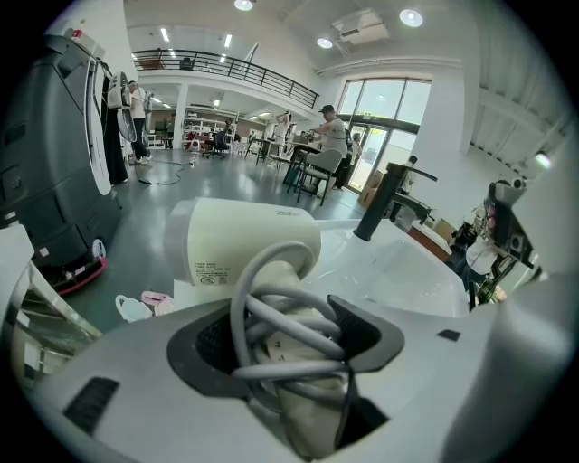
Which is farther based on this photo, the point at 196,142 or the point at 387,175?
the point at 196,142

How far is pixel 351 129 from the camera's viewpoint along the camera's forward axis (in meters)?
3.97

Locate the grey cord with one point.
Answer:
[276,313]

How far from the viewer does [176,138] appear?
10.444 feet

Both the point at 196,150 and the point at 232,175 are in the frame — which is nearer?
the point at 232,175

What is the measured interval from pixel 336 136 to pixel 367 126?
3.17 metres

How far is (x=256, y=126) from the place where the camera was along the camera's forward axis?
5557mm

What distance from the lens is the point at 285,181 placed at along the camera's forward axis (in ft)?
7.95

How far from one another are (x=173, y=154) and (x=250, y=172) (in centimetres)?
242.5

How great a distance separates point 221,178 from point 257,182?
0.57 meters

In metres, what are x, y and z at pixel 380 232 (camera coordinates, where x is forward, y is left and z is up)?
(0.375, -0.287, -0.009)

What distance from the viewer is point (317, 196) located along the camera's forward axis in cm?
240.0

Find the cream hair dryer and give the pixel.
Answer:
(243,242)

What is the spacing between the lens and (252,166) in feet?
10.34

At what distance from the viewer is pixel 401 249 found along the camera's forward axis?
1.087 feet

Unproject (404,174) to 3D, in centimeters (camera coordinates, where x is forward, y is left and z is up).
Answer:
(21.1, -23.3, 11.2)

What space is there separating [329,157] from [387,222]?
133.4 centimetres

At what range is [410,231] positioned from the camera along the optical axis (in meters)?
0.91

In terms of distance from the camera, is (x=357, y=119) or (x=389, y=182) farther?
(x=357, y=119)
